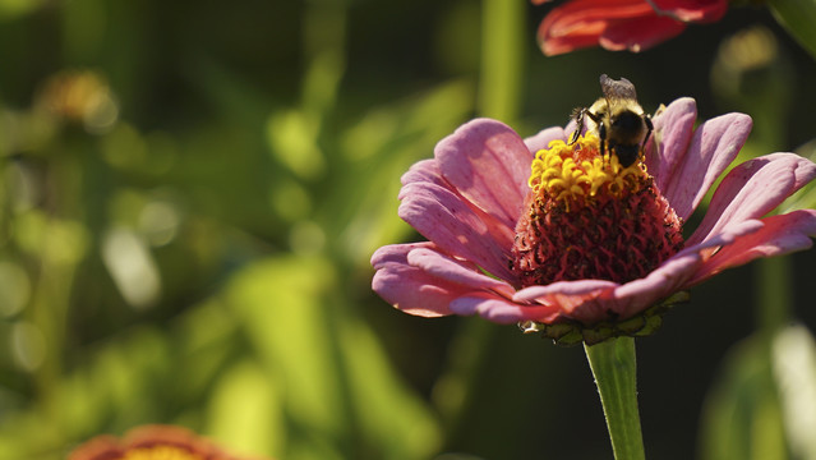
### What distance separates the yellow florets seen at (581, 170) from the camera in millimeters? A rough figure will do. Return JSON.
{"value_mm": 232}

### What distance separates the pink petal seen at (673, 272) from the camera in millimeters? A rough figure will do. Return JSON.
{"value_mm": 195}

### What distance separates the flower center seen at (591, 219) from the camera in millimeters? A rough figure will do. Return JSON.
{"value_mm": 230}

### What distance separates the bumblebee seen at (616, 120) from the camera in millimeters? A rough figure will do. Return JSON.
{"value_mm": 223}

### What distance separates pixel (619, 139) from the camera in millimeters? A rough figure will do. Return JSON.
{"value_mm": 223}

